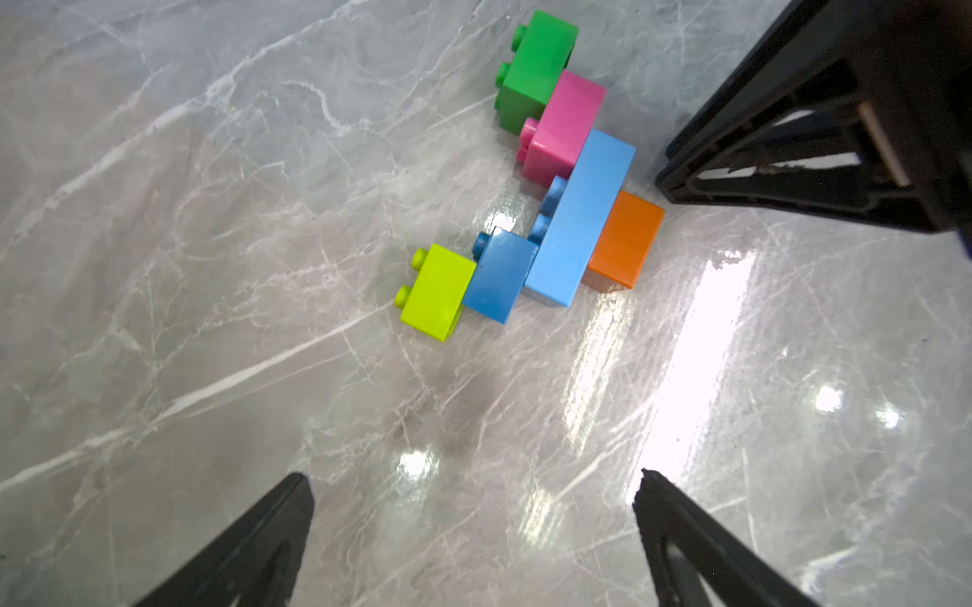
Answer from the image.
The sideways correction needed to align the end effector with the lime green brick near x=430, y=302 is 1.8 centimeters to the left.
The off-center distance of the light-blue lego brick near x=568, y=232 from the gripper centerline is 3.6 centimeters to the right.
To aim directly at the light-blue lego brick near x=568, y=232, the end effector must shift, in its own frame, up.
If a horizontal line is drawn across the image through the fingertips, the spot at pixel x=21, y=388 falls above it.
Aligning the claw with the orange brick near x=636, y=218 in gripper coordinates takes 6.2 centimeters to the right and 5.5 centimeters up.
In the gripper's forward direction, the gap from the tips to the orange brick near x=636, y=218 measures 6.8 centimeters.
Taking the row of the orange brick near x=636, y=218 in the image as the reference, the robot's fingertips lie below it.
